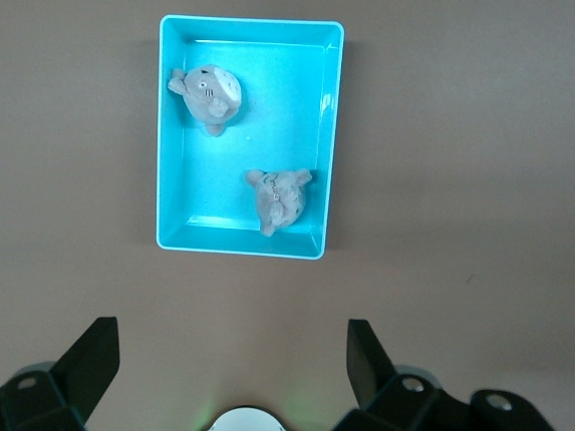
How far are the fingers' ends from the small grey plush toy seen at (210, 90)? Use a full sentence.
Measured from the fingertips, the small grey plush toy seen at (210, 90) is 17.1 inches away.
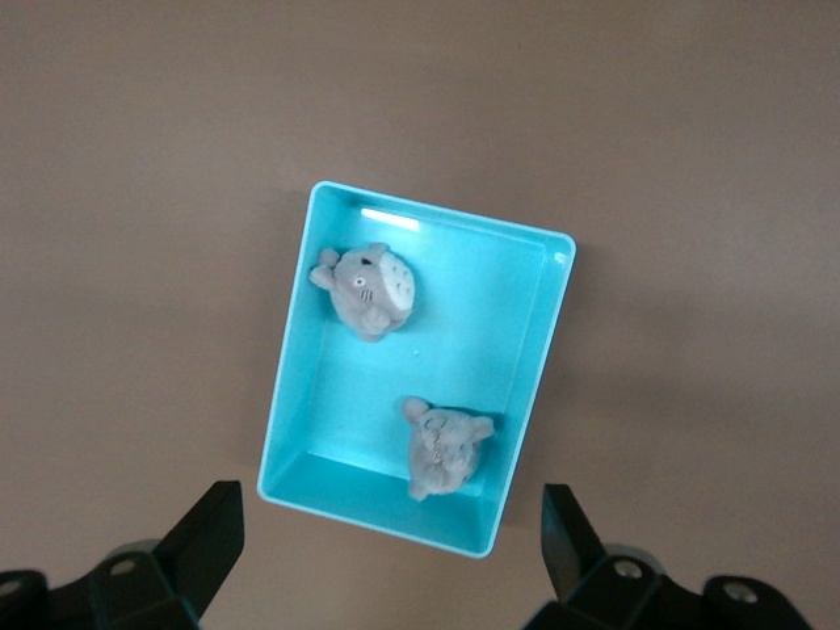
How far are the fingers' ends from the blue container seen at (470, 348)? Use a full sentence.
Measured from the fingertips, the blue container is 16.3 inches away.
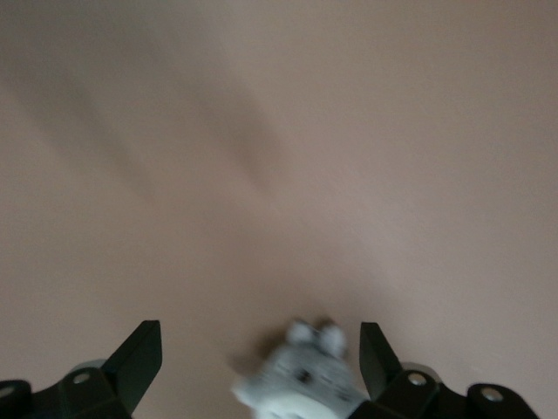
How far are the fingers' ends from the small grey plush toy? Use a full sentence.
Measured from the fingertips, the small grey plush toy is 5.3 inches away.
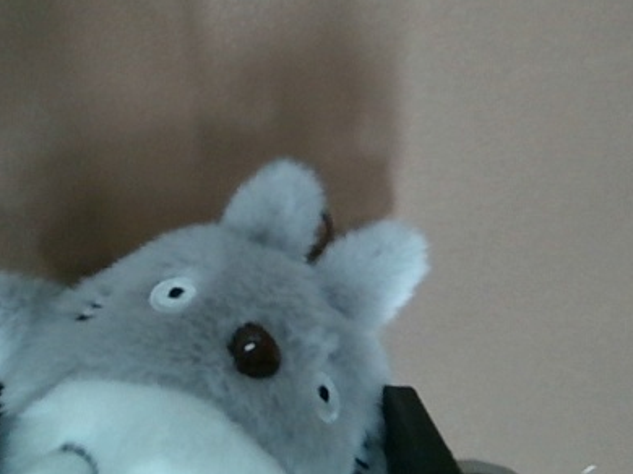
How far are the fingers' ends from the small grey plush toy? Use a full sentence.
Measured from the fingertips, the small grey plush toy is 2.3 inches away.
